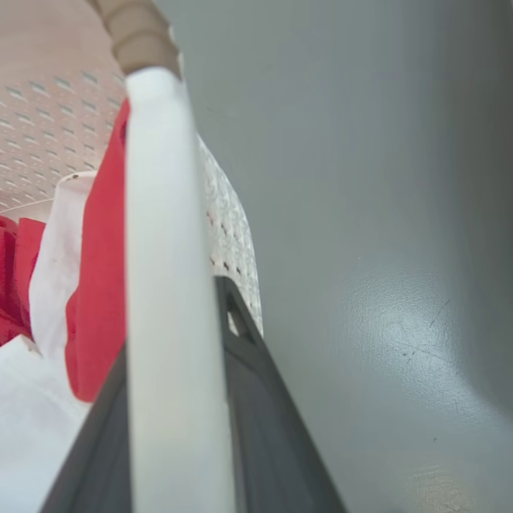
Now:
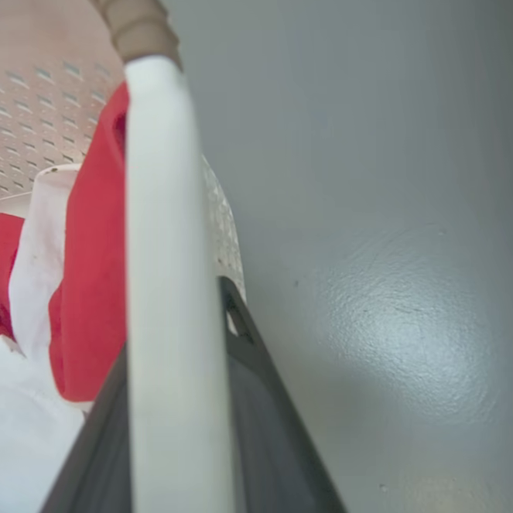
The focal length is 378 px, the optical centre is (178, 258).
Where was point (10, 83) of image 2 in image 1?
[37, 97]
